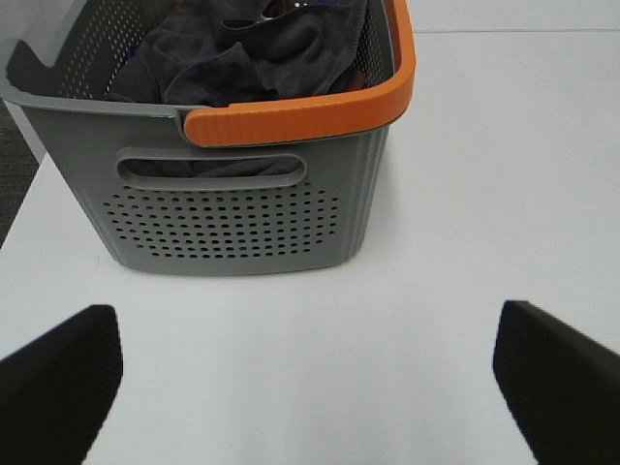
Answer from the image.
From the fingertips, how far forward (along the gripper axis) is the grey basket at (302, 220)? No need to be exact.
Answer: 23 centimetres.
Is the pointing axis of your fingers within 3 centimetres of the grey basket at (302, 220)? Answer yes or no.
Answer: No.
